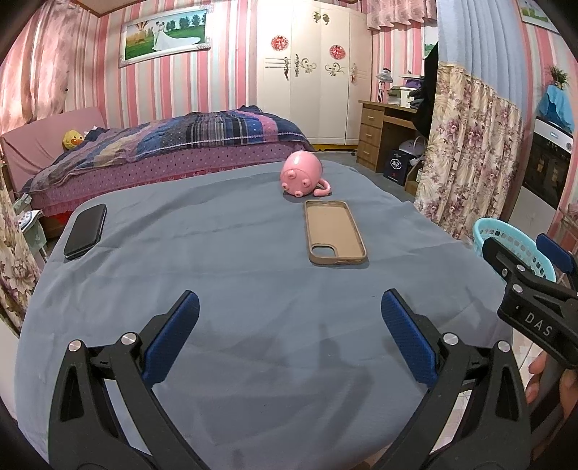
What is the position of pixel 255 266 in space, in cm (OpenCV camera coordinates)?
(-3.8, 4.3, 25.8)

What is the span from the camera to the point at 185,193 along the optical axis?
380 mm

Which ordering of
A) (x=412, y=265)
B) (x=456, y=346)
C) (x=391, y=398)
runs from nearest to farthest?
(x=456, y=346)
(x=391, y=398)
(x=412, y=265)

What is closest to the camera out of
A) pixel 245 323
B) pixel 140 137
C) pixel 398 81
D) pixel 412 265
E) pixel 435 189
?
pixel 245 323

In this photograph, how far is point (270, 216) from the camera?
0.354m

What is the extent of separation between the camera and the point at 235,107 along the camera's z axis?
106.85 inches

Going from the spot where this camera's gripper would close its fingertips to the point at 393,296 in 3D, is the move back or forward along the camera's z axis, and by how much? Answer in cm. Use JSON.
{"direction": "back", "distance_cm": 3.1}

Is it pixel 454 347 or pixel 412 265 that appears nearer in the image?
pixel 454 347

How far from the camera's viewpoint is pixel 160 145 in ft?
3.417

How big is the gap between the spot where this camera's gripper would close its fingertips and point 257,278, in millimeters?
119

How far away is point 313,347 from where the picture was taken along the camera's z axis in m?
0.175

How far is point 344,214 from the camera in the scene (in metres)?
0.359

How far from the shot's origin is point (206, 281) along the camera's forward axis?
0.235 m

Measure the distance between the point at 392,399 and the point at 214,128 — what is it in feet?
4.366

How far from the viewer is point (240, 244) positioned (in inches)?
11.60

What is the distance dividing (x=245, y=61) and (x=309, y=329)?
329.6 centimetres

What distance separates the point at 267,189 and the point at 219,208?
0.108m

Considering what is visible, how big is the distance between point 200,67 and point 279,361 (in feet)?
10.799

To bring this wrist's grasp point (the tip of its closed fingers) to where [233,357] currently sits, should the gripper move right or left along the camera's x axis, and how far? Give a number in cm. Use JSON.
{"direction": "left", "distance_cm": 4.6}

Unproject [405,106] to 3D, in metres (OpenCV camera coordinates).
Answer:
(1.216, -1.294, 1.838)

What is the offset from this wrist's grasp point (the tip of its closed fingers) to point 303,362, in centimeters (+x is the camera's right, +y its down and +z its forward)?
(1.2, 7.5, 3.2)

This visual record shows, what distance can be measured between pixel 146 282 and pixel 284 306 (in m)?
0.166

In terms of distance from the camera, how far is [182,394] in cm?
12.7

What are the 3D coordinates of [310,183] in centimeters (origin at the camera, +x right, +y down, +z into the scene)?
(4.0, -8.4, 40.0)

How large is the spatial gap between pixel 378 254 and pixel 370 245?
0.021 meters

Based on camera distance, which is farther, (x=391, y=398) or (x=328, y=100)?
(x=328, y=100)

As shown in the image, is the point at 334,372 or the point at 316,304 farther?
the point at 316,304
